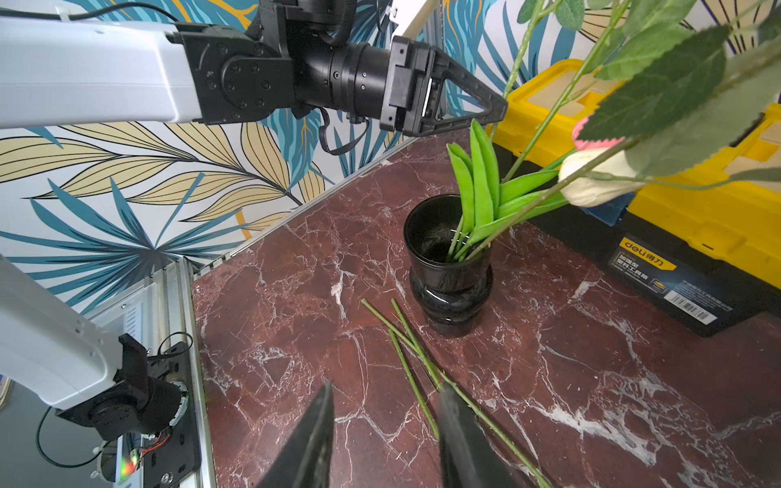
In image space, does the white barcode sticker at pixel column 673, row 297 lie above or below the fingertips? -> In the picture, the white barcode sticker at pixel column 673, row 297 is above the fingertips.
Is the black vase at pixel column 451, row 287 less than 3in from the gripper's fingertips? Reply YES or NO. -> NO
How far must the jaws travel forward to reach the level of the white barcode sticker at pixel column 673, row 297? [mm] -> Something like 205mm.
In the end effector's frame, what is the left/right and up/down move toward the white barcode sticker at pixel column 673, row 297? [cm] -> It's 34cm to the right and 12cm down.
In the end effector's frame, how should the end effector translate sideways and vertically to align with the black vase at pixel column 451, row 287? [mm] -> It's 70mm to the right and 84mm down.
